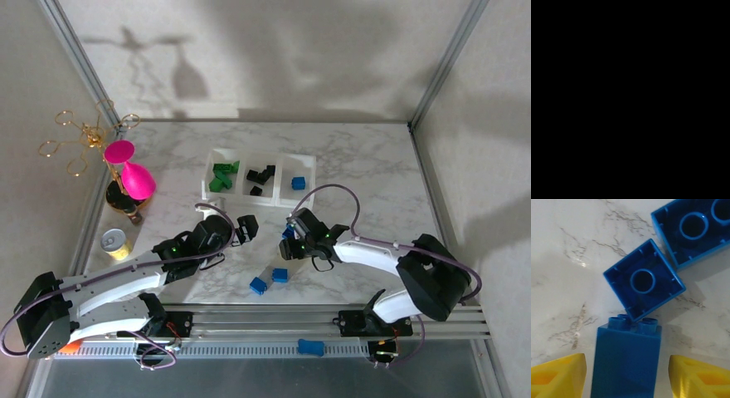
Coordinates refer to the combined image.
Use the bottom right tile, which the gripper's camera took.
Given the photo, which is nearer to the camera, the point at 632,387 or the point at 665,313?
the point at 632,387

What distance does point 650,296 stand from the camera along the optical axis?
0.088 meters

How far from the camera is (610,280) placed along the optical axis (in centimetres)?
8.9

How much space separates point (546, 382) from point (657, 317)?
6.9cm

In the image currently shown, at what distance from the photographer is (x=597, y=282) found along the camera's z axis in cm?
11.4

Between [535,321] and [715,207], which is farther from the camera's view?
[535,321]

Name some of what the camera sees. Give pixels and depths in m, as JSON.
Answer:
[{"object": "oblong blue lego", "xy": [626, 362], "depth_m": 0.076}, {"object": "square blue lego", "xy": [644, 284], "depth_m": 0.091}]

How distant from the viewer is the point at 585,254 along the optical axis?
11.6cm

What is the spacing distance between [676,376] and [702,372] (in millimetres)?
14

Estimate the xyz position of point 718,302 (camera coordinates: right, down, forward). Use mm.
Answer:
(52, 2, 98)

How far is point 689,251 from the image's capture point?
0.287 ft

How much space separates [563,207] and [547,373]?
4.43 inches

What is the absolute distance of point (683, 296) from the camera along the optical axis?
10.2 centimetres

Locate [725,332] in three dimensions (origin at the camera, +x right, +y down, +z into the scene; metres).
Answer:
(0.057, 0.020, 0.097)

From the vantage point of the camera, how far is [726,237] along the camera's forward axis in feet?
0.267

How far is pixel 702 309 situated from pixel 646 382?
0.178 ft

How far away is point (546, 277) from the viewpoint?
0.403 ft

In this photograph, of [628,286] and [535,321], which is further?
[535,321]
